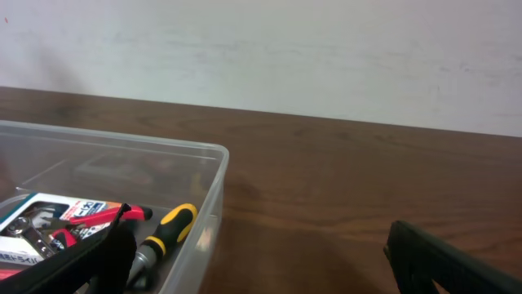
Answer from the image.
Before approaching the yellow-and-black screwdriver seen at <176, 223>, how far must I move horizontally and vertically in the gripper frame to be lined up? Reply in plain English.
The alignment correction needed for the yellow-and-black screwdriver seen at <176, 223> in the gripper's own frame is 89 mm left and 121 mm down.
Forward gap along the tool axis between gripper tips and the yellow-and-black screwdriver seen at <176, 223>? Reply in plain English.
Along where the gripper points, the separation between its tips and the yellow-and-black screwdriver seen at <176, 223> is 150 mm.
